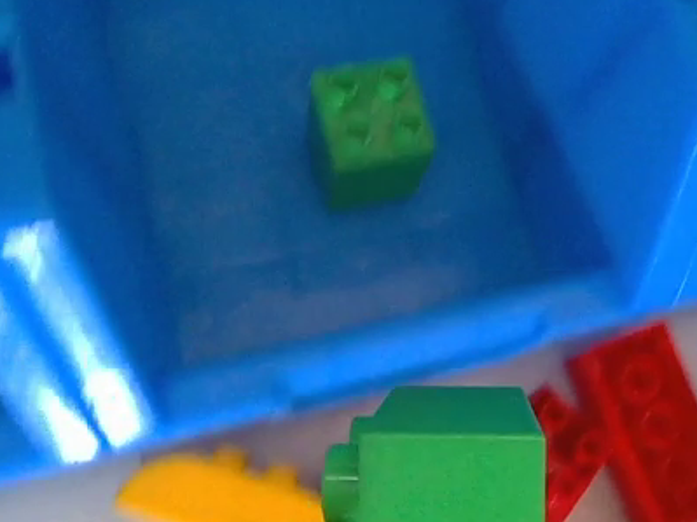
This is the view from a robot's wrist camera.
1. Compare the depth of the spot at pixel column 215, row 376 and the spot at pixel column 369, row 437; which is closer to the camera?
the spot at pixel column 369, row 437
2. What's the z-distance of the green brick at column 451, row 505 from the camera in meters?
0.067 m
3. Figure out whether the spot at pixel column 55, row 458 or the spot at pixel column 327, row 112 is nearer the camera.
the spot at pixel column 55, row 458
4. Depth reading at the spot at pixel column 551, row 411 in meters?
0.210 m
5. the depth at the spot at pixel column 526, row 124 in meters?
0.227 m
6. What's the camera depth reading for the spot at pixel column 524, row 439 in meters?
0.067 m
